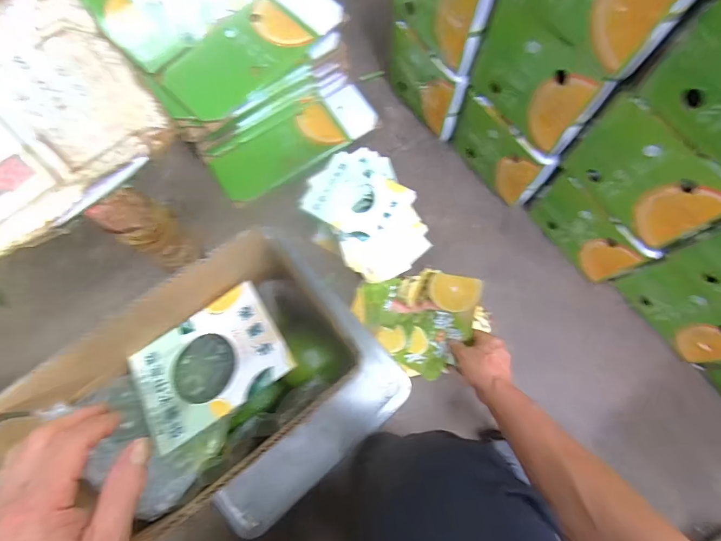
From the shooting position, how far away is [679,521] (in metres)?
0.572

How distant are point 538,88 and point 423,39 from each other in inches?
9.04

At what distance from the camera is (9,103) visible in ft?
1.168

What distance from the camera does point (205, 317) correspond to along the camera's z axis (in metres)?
0.400

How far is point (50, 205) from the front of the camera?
39.3 centimetres

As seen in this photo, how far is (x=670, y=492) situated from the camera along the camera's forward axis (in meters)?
0.579

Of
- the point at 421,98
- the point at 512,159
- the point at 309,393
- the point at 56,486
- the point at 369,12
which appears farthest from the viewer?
the point at 369,12

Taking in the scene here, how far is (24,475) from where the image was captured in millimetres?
235

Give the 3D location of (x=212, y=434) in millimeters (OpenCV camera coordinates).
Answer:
(-139, 154, 366)

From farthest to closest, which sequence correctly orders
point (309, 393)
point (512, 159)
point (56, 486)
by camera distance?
point (512, 159) > point (309, 393) > point (56, 486)

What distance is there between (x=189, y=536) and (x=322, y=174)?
59.9 centimetres

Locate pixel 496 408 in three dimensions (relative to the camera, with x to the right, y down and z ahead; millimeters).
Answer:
(164, 167, 469)

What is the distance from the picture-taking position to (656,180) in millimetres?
448

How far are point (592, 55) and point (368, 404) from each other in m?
0.492

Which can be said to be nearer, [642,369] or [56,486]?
[56,486]

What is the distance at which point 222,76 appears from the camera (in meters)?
0.669

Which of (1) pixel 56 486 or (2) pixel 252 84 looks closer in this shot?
(1) pixel 56 486

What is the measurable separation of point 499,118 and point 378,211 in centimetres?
23.0

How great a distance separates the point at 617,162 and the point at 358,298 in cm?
41.5

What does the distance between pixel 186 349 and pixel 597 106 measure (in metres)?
0.531

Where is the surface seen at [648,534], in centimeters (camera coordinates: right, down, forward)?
(22.5, 20.7, 30.4)

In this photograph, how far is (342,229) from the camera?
1.987ft
